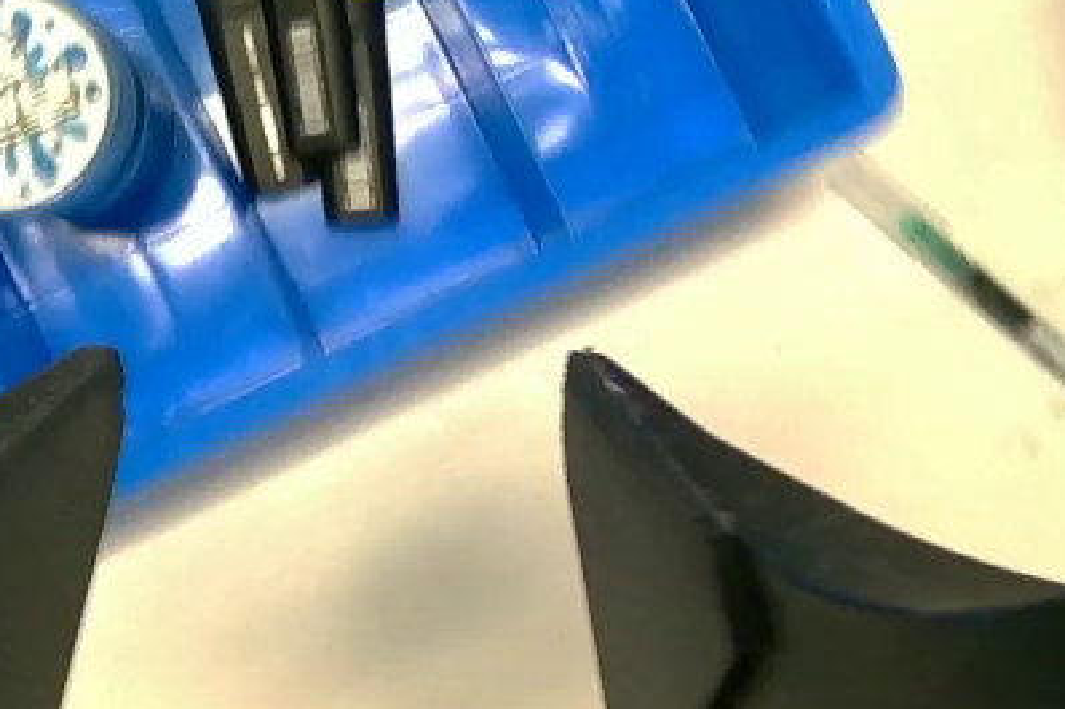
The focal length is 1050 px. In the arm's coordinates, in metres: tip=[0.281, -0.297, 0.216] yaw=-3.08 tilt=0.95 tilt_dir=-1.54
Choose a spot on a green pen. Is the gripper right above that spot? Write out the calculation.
Green pen: at (857, 183)
Going straight down, the gripper lands at: (339, 350)
Error right in the image ≈ 0.175 m
Error up in the image ≈ 0.054 m
Image right, in the arm's axes = (cos(yaw), sin(yaw)) = (cos(-3.08), sin(-3.08)) = (-0.998, -0.062)
Image up, in the arm's axes = (-sin(yaw), cos(yaw)) = (0.062, -0.998)
Move = error right × image right + error up × image up = 0.175 × (-0.998, -0.062) + 0.054 × (0.062, -0.998) = (-0.171, -0.065) m
Target = tip + move = (0.281, -0.297) + (-0.171, -0.065) = (0.110, -0.362) m
Distance to move = √((-0.171)² + (-0.065)²) = 0.183 m
Lined up (within 0.02 m)? 0.183 ≥ 0.02, so no
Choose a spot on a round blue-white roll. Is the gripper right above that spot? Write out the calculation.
Round blue-white roll: at (17, 111)
Going straight down, the gripper lands at: (339, 350)
Error right in the image ≈ -0.086 m
Error up in the image ≈ 0.062 m
Image right, in the arm's axes = (cos(yaw), sin(yaw)) = (cos(-3.08), sin(-3.08)) = (-0.998, -0.062)
Image up, in the arm's axes = (-sin(yaw), cos(yaw)) = (0.062, -0.998)
Move = error right × image right + error up × image up = -0.086 × (-0.998, -0.062) + 0.062 × (0.062, -0.998) = (0.090, -0.057) m
Target = tip + move = (0.281, -0.297) + (0.090, -0.057) = (0.371, -0.354) m
Distance to move = √(0.090² + (-0.057)²) = 0.107 m
Lined up (within 0.02 m)? 0.107 ≥ 0.02, so no
